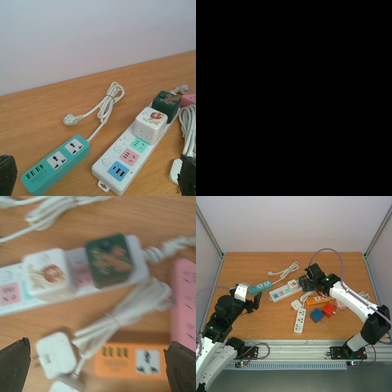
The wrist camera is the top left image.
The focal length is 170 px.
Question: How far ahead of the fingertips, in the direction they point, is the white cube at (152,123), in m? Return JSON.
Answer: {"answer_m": 0.244}

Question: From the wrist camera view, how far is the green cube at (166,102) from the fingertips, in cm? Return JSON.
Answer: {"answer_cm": 36.7}

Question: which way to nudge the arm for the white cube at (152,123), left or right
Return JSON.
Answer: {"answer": "right"}

